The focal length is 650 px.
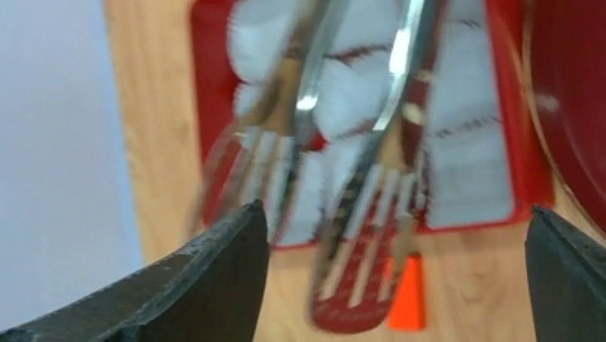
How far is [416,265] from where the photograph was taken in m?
0.441

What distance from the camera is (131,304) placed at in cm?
9.3

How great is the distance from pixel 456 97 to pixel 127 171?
0.365 meters

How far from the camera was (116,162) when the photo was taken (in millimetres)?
664

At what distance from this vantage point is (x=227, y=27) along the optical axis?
0.541m

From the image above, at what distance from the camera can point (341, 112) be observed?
476 mm

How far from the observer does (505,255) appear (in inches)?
15.98

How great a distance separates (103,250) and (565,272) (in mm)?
572

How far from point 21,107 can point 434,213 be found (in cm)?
39.1

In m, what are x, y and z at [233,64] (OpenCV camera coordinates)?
(-0.055, -0.087, 0.538)

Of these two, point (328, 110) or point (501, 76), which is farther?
point (328, 110)

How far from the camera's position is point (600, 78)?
0.362 metres

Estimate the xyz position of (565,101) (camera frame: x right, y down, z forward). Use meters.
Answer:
(0.161, -0.042, 0.376)

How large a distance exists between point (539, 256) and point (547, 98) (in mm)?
272

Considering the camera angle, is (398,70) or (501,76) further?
(501,76)

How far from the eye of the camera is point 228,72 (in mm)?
537

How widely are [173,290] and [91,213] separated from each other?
564mm

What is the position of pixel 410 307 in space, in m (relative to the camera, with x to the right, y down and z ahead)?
(0.074, 0.093, 0.439)

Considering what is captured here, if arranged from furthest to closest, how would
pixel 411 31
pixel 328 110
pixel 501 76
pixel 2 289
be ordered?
pixel 2 289
pixel 328 110
pixel 501 76
pixel 411 31

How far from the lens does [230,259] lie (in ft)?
0.389

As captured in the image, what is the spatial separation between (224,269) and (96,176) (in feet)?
1.836

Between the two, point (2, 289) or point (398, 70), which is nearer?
point (398, 70)

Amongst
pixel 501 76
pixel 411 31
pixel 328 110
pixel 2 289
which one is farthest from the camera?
pixel 2 289
